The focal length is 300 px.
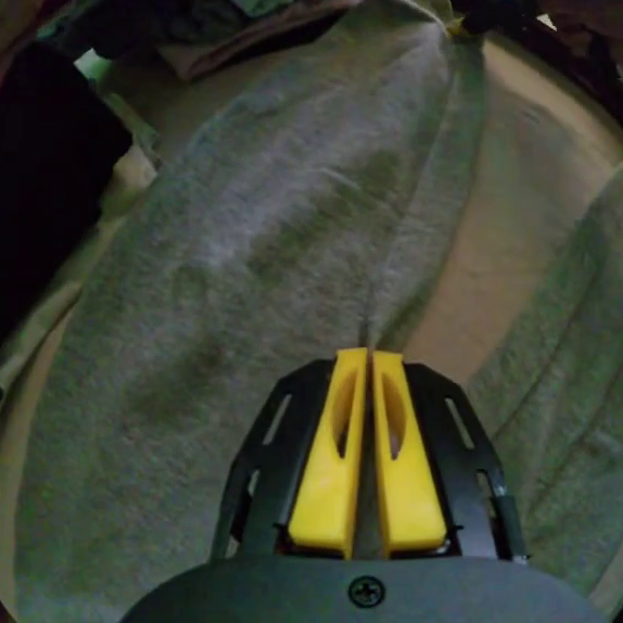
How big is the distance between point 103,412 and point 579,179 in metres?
0.387

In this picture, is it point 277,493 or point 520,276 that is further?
point 520,276

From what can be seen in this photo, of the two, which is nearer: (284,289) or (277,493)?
(277,493)

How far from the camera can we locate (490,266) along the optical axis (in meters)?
0.164

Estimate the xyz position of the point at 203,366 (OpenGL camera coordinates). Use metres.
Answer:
(-0.059, -0.028, -0.159)

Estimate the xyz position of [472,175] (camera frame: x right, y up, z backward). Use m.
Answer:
(0.104, 0.097, -0.180)

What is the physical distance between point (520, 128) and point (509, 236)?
0.392ft

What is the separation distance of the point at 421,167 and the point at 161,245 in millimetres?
173

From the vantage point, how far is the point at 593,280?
155 millimetres

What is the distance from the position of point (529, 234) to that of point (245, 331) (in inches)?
7.42

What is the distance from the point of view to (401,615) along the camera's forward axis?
0.108 feet

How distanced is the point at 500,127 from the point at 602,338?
0.182 m

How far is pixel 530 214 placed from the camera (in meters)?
0.171

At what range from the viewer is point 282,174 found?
0.621 ft

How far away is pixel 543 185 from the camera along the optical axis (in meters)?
0.177

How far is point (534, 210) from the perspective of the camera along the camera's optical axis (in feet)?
0.563

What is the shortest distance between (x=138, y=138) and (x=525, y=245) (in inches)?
10.03

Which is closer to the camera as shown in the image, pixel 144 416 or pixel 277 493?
pixel 277 493

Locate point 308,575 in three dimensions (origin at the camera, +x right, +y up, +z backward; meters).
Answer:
(-0.003, -0.047, -0.042)

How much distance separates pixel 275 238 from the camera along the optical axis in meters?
0.177

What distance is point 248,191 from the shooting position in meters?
0.188
